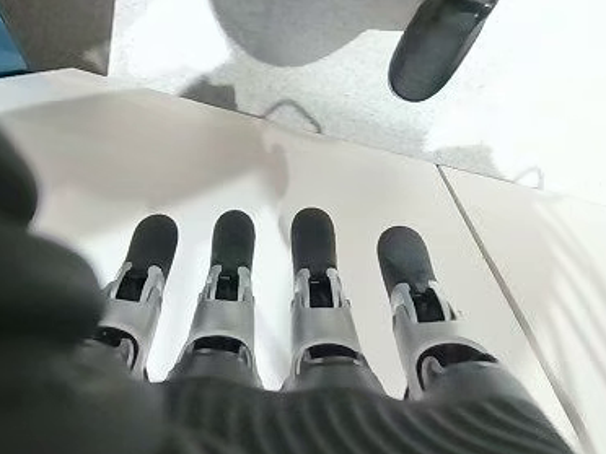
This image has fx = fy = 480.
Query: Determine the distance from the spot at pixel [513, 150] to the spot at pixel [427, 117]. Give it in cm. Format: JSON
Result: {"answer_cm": 9.4}
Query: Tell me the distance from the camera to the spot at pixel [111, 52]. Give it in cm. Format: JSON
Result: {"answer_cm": 55.6}
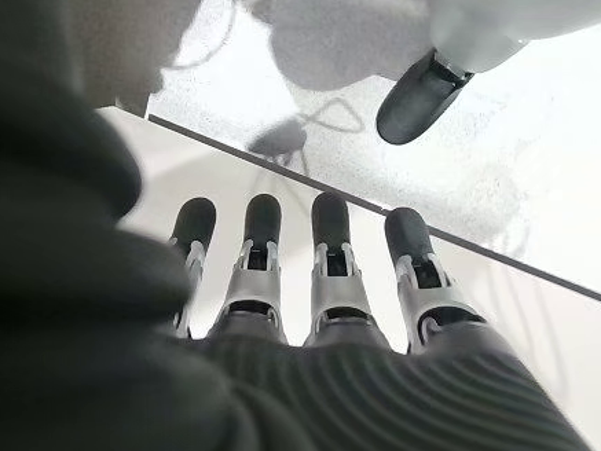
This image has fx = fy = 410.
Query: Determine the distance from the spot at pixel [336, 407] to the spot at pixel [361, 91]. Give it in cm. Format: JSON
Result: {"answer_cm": 49.6}
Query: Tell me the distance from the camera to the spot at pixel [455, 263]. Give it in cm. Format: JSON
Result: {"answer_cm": 47.2}
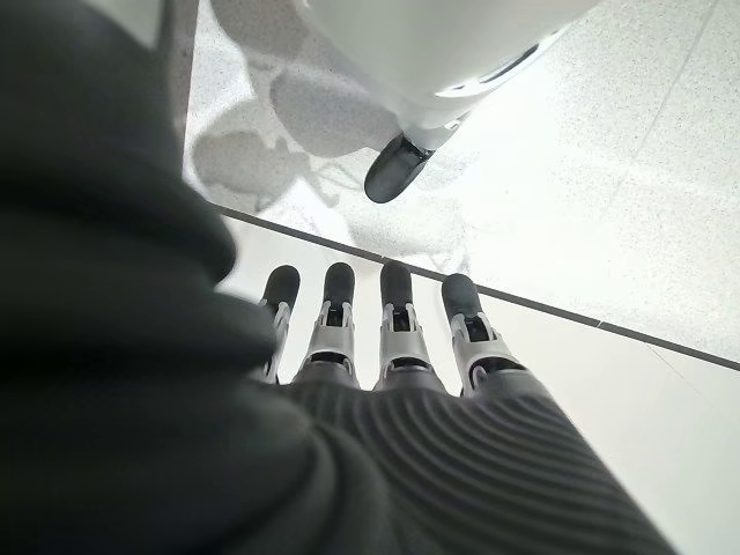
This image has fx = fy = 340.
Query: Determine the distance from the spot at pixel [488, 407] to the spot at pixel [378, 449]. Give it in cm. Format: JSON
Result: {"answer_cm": 2.5}
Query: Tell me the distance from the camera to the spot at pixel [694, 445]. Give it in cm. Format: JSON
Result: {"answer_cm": 32.9}
